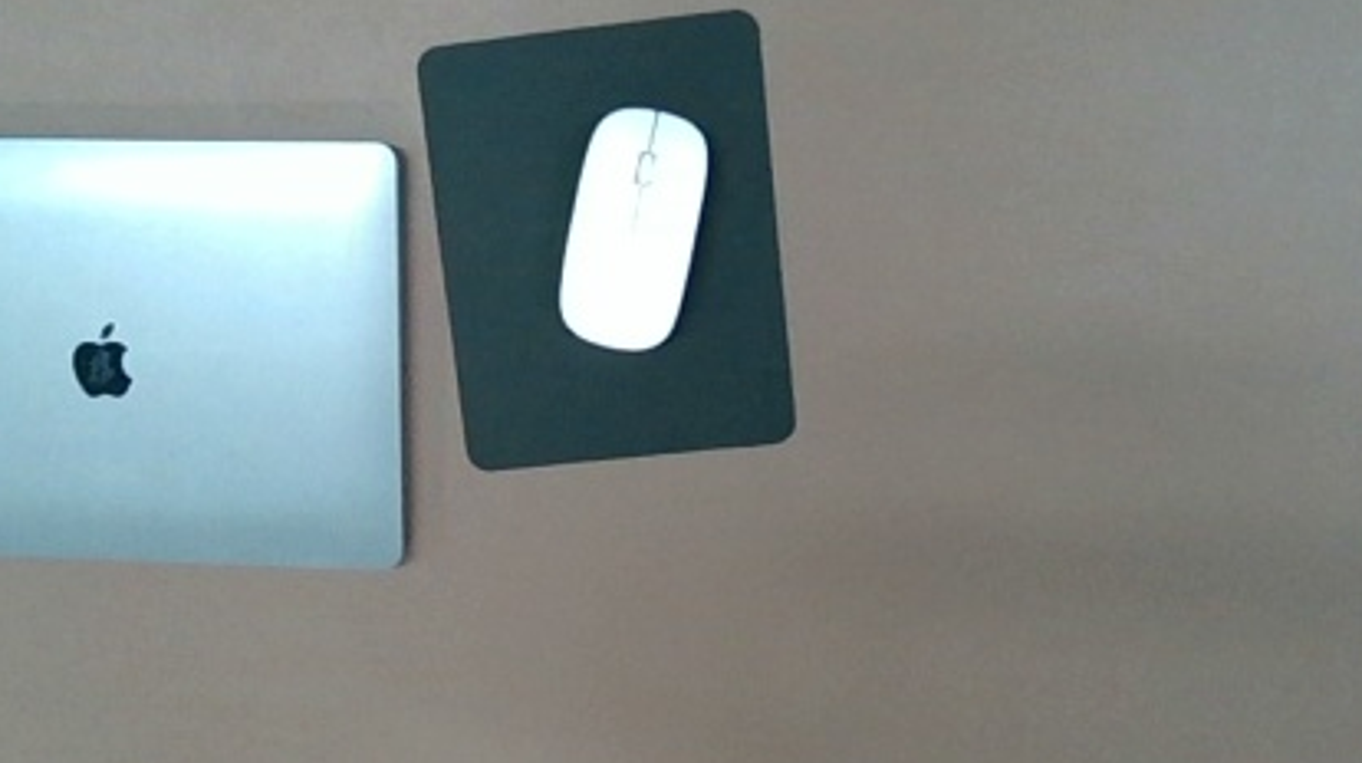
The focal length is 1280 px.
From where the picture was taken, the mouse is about 59.0 cm away.
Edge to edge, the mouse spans 5.8 cm.
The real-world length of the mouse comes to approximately 11.2 cm.
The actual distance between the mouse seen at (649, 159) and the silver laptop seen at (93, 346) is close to 29.2 cm.
